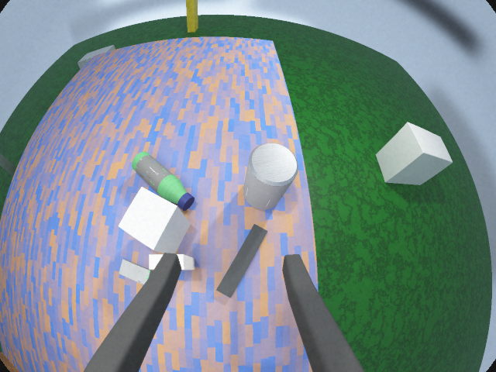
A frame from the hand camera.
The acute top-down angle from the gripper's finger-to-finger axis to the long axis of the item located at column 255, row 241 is 61°.
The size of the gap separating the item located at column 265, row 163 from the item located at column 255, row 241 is 0.031 m.
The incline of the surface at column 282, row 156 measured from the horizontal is 0°.
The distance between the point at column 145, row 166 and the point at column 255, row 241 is 0.241 m.
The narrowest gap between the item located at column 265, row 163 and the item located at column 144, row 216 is 0.110 m.
